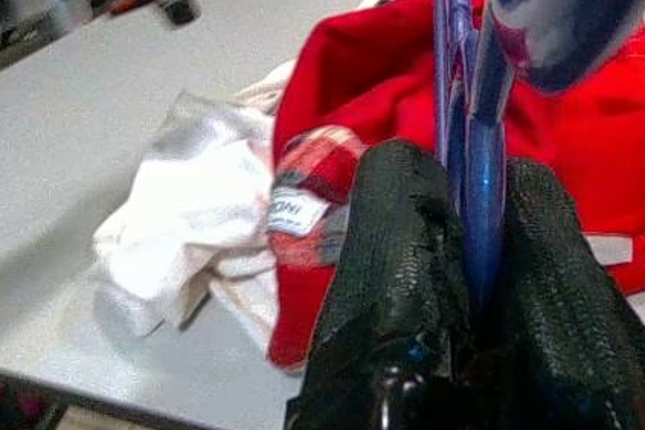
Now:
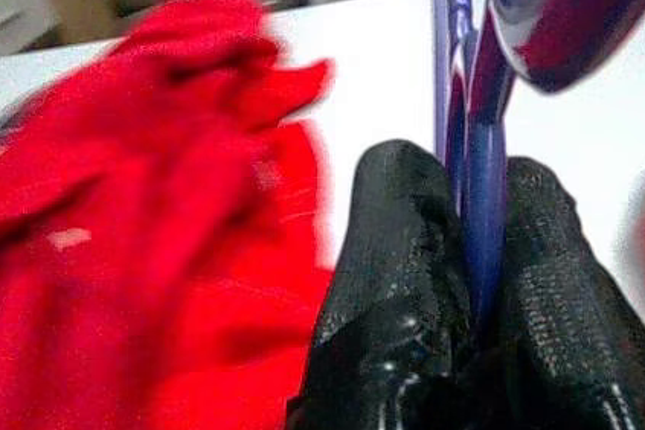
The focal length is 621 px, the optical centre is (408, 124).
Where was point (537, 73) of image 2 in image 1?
on the gripper
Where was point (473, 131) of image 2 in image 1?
on the gripper
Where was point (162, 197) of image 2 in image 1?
hidden
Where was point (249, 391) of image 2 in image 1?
[621, 134]
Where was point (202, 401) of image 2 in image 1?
[584, 138]
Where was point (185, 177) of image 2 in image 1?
hidden
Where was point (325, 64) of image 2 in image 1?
out of view
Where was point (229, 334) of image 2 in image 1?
[594, 111]
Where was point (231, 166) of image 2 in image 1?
hidden
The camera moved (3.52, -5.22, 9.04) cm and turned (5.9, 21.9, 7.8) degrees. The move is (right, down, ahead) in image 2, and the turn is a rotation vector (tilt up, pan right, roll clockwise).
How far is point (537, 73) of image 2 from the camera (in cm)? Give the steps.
Match in image 1: it moves with the camera, so can't triangulate
Estimated depth ≈ 5.7 cm
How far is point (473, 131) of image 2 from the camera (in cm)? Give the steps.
Match in image 1: it moves with the camera, so can't triangulate
Estimated depth ≈ 7.2 cm
